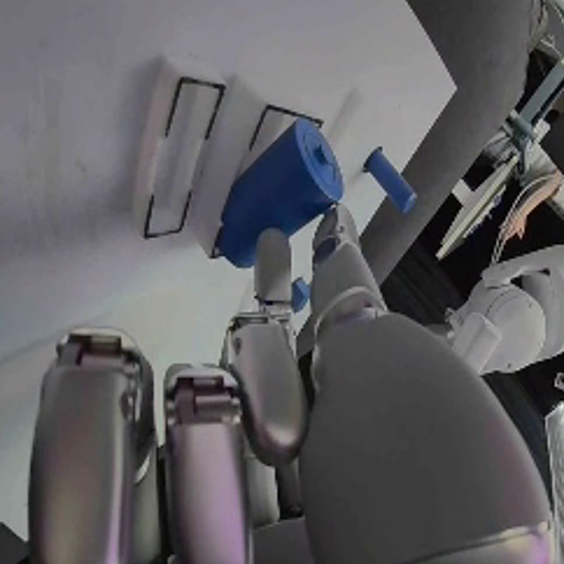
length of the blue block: 6.6 cm
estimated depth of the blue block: 12.0 cm
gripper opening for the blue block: 3.0 cm
